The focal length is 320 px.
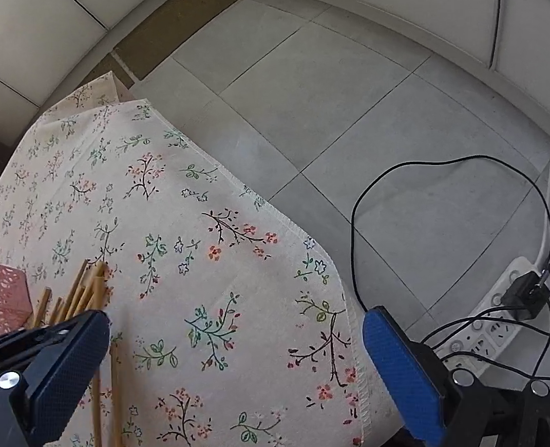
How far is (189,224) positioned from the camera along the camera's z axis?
0.24 meters

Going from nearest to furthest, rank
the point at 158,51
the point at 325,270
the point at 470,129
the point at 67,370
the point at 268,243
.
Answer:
1. the point at 67,370
2. the point at 325,270
3. the point at 268,243
4. the point at 470,129
5. the point at 158,51

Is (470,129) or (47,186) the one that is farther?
(470,129)

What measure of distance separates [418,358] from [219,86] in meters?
0.70

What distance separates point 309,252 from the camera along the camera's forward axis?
216 mm

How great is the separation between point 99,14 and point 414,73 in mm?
1050

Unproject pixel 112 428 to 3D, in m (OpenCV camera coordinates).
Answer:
(-0.132, 0.176, 0.201)

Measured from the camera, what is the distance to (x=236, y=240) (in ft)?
0.73

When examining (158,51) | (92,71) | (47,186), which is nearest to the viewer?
(47,186)

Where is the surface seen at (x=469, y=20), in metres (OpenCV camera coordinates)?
(0.293, -0.287, 0.322)

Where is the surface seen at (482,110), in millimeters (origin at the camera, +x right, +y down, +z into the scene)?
(366, -191, 435)

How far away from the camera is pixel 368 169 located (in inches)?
18.93

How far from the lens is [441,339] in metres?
0.36

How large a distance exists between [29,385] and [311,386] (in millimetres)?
152

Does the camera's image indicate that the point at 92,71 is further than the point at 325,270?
Yes

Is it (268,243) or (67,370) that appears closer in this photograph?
(67,370)

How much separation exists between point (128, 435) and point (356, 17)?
820 millimetres

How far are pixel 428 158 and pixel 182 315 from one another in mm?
423

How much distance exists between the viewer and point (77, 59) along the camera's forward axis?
897mm

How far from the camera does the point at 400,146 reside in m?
0.47

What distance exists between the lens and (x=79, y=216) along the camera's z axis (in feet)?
0.98

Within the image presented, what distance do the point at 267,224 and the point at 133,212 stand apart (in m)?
0.13

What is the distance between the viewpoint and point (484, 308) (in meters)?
0.34
